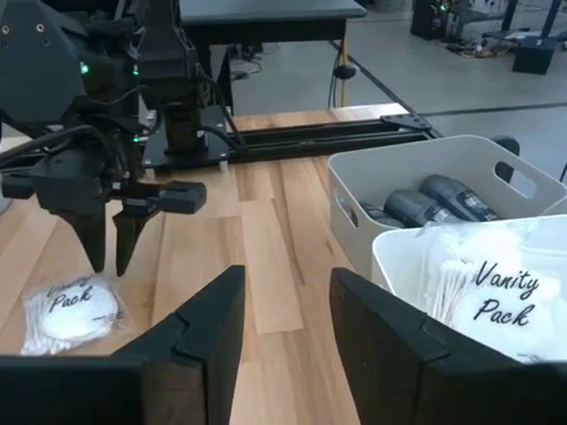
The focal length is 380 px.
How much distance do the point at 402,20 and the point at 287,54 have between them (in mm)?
2412

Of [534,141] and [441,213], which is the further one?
[534,141]

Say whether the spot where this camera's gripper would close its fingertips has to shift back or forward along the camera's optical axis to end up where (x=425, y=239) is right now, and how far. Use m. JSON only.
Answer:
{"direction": "forward", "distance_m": 0.198}

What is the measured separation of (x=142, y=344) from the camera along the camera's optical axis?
0.200 feet

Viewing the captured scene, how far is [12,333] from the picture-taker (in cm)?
32.7

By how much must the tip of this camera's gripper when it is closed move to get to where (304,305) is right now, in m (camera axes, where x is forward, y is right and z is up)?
(0.247, 0.015, -0.067)

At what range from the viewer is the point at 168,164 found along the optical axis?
534 millimetres

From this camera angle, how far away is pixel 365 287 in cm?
9.0

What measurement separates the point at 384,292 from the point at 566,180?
261.4cm

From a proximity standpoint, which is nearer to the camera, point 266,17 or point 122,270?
point 122,270

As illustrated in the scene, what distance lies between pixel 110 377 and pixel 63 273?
1.381 feet

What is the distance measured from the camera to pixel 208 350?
2.37 inches

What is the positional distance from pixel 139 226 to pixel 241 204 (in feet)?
0.523

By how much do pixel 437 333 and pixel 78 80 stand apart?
0.832 feet

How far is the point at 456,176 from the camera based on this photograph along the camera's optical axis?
18.09 inches

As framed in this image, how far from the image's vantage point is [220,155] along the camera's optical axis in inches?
21.72

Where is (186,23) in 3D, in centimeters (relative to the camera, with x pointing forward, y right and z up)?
(80.4, -20.9, 40.5)

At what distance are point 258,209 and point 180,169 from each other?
15.5 cm

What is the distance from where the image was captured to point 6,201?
48.3 cm

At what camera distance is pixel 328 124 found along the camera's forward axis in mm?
642

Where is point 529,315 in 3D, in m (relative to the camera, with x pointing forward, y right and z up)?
(0.280, 0.174, -0.073)

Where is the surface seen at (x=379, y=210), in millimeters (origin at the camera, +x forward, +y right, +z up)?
(434, 106, 2)

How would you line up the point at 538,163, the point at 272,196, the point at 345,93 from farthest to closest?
the point at 538,163
the point at 345,93
the point at 272,196

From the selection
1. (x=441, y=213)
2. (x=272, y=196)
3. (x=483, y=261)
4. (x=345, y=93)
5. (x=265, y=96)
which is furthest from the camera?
(x=265, y=96)

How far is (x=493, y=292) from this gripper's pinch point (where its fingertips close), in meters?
0.229

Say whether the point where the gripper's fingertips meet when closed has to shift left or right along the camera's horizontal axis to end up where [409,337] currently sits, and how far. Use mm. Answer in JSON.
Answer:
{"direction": "right", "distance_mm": 18}

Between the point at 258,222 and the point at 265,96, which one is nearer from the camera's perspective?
the point at 258,222
